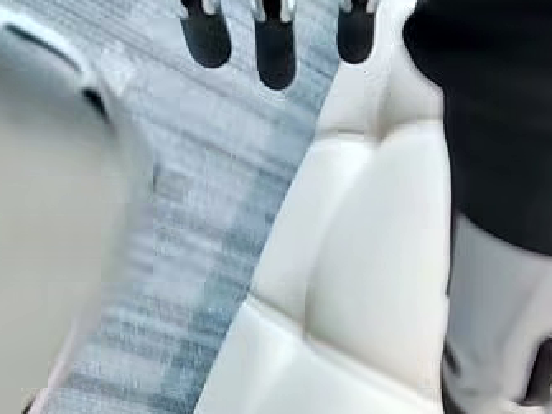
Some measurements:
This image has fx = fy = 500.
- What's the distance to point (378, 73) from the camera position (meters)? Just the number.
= 0.501
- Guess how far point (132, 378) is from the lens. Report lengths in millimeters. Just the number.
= 563
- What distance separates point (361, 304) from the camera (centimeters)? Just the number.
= 36.8
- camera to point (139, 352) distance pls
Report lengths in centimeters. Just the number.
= 56.6
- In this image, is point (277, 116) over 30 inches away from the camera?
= No.
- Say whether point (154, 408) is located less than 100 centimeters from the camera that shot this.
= Yes.
